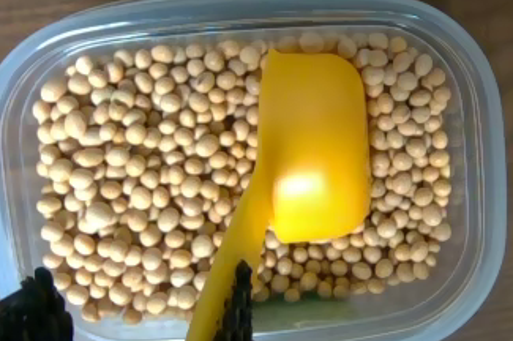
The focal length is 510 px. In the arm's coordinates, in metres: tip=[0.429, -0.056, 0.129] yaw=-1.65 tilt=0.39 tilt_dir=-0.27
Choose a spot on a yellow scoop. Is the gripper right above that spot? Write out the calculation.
Yellow scoop: at (307, 191)
Spot straight below the gripper: (293, 233)
Error right in the image ~ 0.004 m
Error up in the image ~ 0.013 m
Image right, in the arm's axes = (cos(yaw), sin(yaw)) = (cos(-1.65), sin(-1.65)) = (-0.079, -0.997)
Image up, in the arm's axes = (-sin(yaw), cos(yaw)) = (0.997, -0.079)
Move = error right * image right + error up * image up = 0.004 * (-0.079, -0.997) + 0.013 * (0.997, -0.079) = (0.013, -0.005) m
Target = tip + move = (0.429, -0.056) + (0.013, -0.005) = (0.442, -0.061) m
Distance to move = sqrt(0.013**2 + (-0.005)**2) = 0.014 m
Lined up (within 0.02 m)? 0.014 < 0.02, so yes
